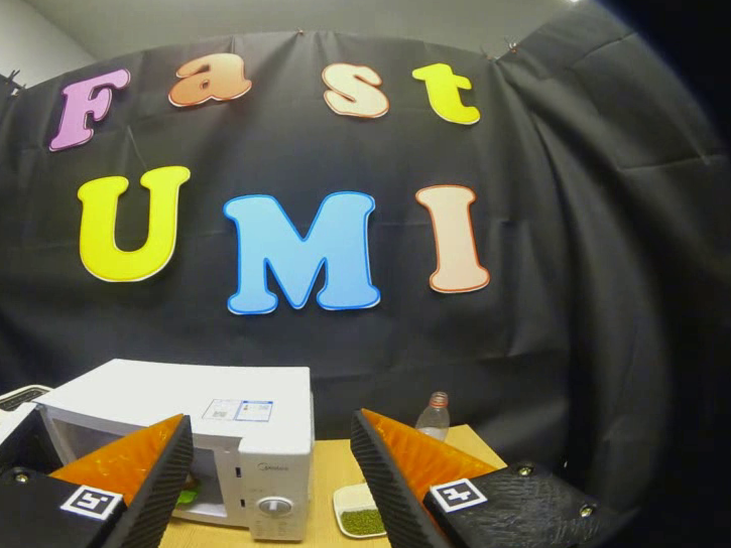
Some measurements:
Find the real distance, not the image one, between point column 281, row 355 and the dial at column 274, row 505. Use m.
0.438m.
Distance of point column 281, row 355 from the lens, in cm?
70.1cm.
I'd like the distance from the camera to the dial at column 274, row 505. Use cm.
28.9cm.
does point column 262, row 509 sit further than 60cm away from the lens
No.
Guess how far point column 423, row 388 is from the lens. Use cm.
76.9cm.
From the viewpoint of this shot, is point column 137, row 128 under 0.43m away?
No.
